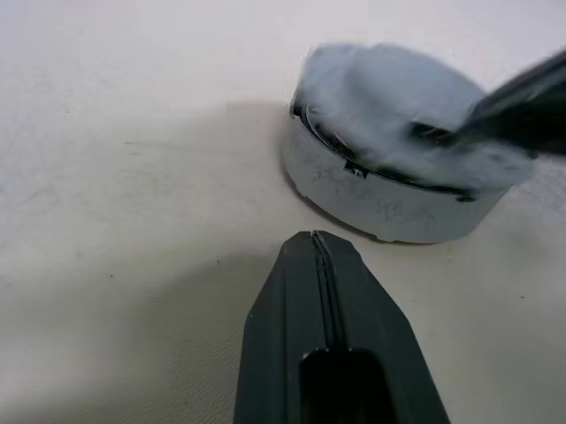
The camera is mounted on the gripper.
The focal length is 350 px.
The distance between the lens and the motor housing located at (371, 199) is 11 cm.
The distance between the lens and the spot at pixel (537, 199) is 16 cm.
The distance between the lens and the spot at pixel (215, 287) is 10 cm.
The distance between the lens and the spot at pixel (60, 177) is 12 cm.
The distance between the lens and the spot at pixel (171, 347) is 9 cm.
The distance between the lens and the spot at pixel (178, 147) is 14 cm.
